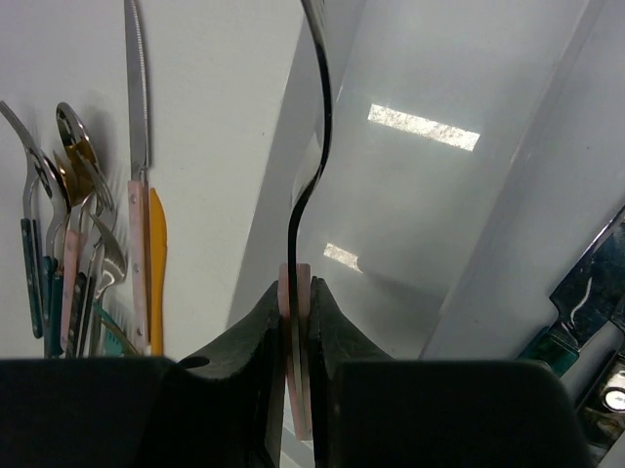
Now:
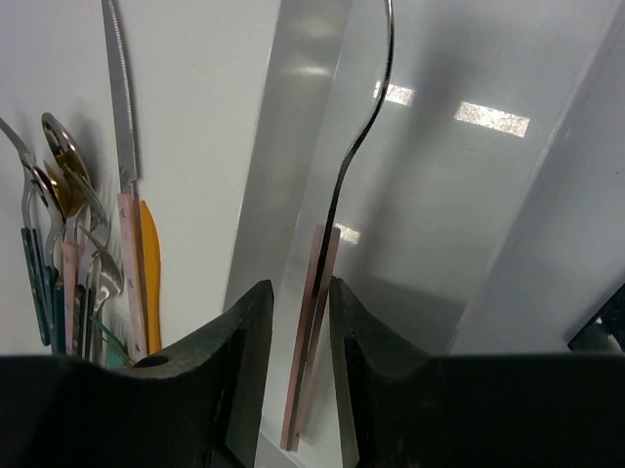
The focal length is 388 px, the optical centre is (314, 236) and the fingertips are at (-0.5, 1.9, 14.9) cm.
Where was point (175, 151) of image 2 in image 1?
[189, 140]
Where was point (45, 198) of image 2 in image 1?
[50, 187]
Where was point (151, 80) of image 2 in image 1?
[169, 74]
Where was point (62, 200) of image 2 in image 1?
[68, 188]
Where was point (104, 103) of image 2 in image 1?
[119, 95]
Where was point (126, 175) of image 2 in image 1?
[137, 162]
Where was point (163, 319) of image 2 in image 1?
[166, 303]
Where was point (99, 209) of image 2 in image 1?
[106, 196]
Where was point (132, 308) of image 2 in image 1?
[135, 293]
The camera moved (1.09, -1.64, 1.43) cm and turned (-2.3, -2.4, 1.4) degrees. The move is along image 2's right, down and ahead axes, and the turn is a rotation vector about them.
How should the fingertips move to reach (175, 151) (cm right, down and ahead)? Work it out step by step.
In image 1: (189, 140)
Lens distortion: small
With the camera's turn undone = (189, 140) rotated by (2.3, 2.4, -1.4) degrees = (203, 128)
Parallax in x = 203 - 175 = 28 px
Pixels from centre = 203 - 314 = -111 px
Depth = (focal length × move right - pixels from centre × move ahead) / parallax = (388 × 1.09 - (-111) × 1.43) / 28 = (422.92 - (-158.73)) / 28 = 581.65 / 28 = 20.8 cm
Right of the camera = (x - centre x) × depth / focal length = (175 - 314) × 20.8 / 388 = -7.5 cm
Down from the camera = (y - centre y) × depth / focal length = (151 - 236) × 20.8 / 388 = -4.6 cm
Offset = (right, down, depth) - fingertips = (-7.5, -4.6, 20.8) - (-0.5, 1.9, 14.9) = (-7.0, -6.5, 5.9) cm
Is that point where the fingertips would close? no
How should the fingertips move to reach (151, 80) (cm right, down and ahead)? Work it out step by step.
In image 1: (169, 74)
Lens distortion: small
With the camera's turn undone = (169, 74) rotated by (2.3, 2.4, -1.4) degrees = (181, 61)
Parallax in x = 181 - 151 = 30 px
Pixels from centre = 181 - 314 = -133 px
Depth = (focal length × move right - pixels from centre × move ahead) / parallax = (388 × 1.09 - (-133) × 1.43) / 30 = (422.92 - (-190.19)) / 30 = 613.11 / 30 = 20.4 cm
Right of the camera ≈ -8.7 cm
Down from the camera ≈ -8.3 cm
Offset = (right, down, depth) - fingertips = (-8.7, -8.3, 20.4) - (-0.5, 1.9, 14.9) = (-8.2, -10.2, 5.5) cm
Is that point where the fingertips would close? no
